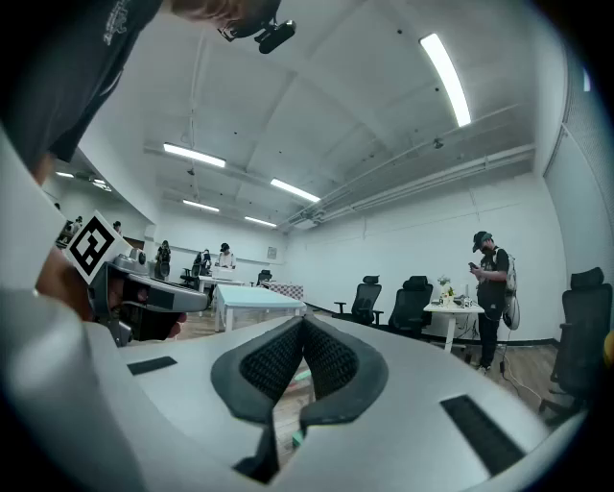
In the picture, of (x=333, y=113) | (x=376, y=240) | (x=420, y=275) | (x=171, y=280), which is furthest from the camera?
(x=171, y=280)

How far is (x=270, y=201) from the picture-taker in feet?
15.207

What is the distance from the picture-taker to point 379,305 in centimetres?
276.3

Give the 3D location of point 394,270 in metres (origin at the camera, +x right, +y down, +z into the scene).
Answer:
(1.829, 0.543, 2.661)

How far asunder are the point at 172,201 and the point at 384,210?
703.4 centimetres

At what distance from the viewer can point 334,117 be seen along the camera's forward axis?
6.819ft

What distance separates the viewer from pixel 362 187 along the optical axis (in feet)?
11.364

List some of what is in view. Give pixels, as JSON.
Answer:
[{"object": "standing person", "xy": [491, 289]}]

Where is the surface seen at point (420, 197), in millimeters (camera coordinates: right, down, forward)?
(2377, -950, 2450)

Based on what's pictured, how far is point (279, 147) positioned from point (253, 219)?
2.676 meters

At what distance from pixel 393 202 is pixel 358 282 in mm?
2066

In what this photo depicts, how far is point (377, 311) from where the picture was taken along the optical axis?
1.678 meters

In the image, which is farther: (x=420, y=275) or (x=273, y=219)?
(x=273, y=219)

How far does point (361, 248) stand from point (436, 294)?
6.335 feet

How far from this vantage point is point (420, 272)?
2.226 m

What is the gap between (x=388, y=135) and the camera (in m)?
2.205

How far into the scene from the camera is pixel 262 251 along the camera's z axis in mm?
6039
